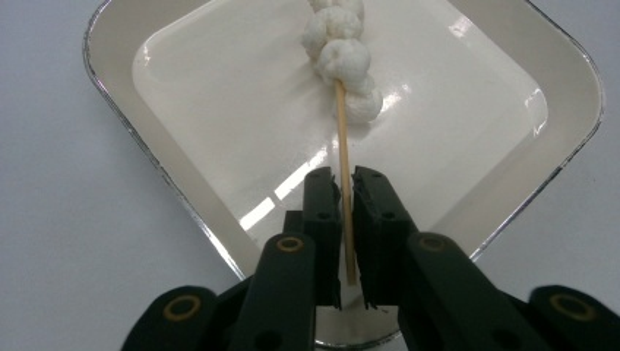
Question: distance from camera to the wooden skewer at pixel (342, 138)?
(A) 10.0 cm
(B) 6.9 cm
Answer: A

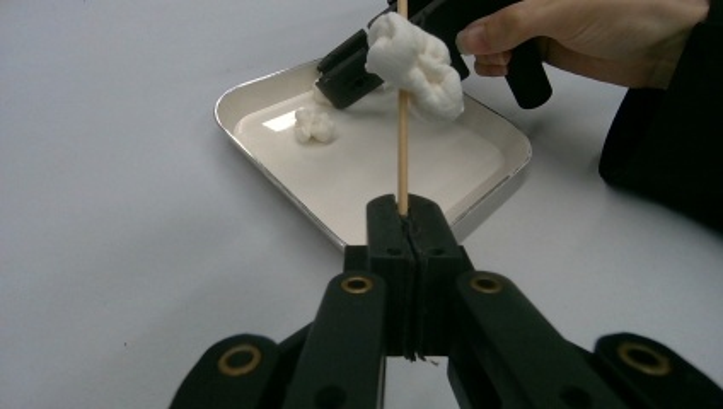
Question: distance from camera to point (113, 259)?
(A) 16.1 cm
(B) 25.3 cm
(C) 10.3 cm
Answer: A

